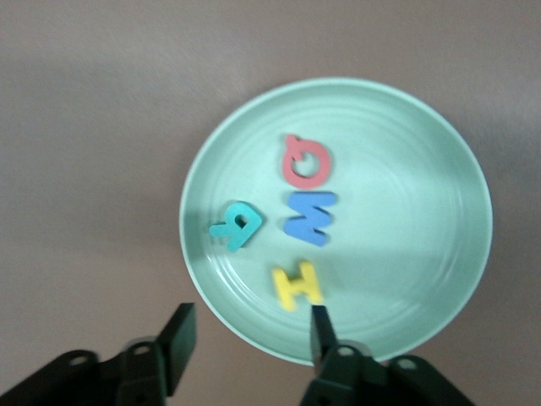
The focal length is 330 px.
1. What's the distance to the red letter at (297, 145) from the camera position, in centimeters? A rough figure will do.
Estimated at 22 centimeters.
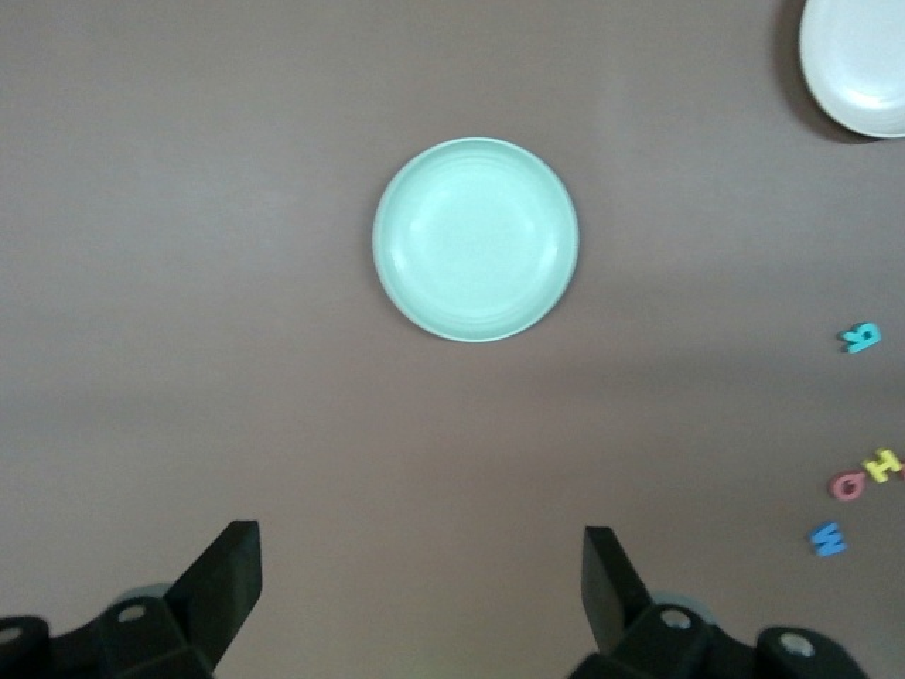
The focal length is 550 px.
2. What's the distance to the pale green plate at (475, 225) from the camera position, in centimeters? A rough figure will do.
Estimated at 56 centimeters.
